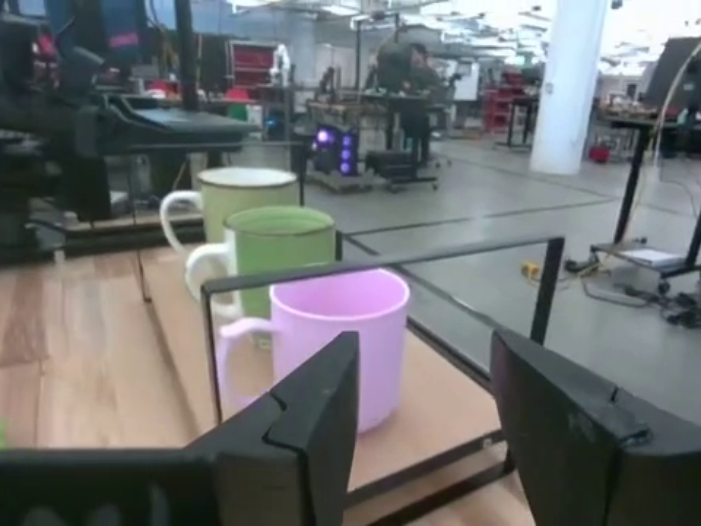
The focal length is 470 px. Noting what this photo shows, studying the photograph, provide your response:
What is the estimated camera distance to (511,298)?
8.621 ft

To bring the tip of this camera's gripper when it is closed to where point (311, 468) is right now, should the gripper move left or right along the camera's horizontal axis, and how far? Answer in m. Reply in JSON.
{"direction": "left", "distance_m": 0.022}

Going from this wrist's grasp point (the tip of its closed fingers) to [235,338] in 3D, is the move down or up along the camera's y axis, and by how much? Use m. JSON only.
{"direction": "down", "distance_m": 0.023}

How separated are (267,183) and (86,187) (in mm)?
739

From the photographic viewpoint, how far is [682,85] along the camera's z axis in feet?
8.420

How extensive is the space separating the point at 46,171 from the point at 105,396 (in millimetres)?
405

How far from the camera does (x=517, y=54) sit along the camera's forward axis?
5.186 m

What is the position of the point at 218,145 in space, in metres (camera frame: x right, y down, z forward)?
(-0.311, -0.278, 1.148)

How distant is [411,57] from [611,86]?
231.5 centimetres

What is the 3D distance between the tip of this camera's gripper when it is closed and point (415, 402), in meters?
0.243

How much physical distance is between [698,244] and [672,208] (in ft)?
5.721

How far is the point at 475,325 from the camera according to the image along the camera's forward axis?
234.7cm

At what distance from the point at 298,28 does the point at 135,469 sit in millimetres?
5249

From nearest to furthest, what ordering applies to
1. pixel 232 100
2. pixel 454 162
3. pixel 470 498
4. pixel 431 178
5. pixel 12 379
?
1. pixel 470 498
2. pixel 12 379
3. pixel 232 100
4. pixel 431 178
5. pixel 454 162

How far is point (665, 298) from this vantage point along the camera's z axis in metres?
2.601

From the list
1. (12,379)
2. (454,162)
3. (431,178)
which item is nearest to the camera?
(12,379)

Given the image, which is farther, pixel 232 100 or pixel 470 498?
pixel 232 100

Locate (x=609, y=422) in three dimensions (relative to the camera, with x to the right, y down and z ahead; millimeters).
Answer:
(35, 21, 61)

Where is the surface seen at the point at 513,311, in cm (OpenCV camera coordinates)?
(86.6, 25.9, 247.0)

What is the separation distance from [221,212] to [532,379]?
403 millimetres

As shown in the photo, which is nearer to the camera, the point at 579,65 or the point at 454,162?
the point at 579,65

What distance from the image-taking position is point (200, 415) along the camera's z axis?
0.323m

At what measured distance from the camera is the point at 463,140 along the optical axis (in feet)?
18.868

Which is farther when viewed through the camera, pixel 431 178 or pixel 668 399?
pixel 431 178

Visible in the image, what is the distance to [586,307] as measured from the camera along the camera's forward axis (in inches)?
99.90

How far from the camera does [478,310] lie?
8.125 ft

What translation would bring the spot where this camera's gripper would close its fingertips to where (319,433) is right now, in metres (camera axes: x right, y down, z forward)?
(-0.022, 0.005, -0.041)
